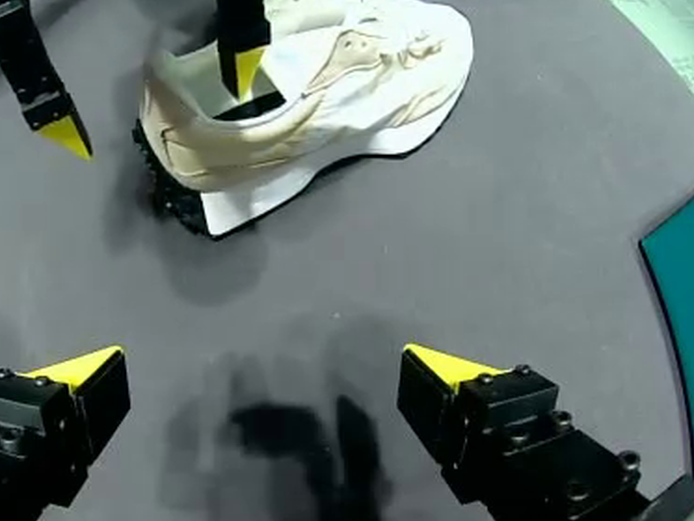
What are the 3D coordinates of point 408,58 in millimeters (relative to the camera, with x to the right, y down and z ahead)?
(46, -132, 239)

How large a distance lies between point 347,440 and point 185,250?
0.543 feet

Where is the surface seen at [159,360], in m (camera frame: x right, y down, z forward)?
(-0.117, 0.067, 0.227)

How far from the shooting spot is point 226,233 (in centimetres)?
26.0

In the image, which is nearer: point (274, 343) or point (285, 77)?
point (285, 77)

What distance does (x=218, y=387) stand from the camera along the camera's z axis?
8.88 inches

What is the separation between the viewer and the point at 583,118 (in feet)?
1.08

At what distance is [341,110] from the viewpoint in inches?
8.99

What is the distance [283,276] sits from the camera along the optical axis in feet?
0.84

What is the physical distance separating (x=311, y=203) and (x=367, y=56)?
0.359ft

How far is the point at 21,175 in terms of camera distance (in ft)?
0.87

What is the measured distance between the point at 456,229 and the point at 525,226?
59mm

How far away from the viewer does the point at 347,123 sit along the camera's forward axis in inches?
9.27

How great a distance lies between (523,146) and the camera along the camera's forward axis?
0.31 metres

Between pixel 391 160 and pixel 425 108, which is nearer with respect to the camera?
pixel 425 108

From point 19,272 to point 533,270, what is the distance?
0.40 m

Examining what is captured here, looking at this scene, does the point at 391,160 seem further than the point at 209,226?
Yes

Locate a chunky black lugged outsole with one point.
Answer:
(172,185)
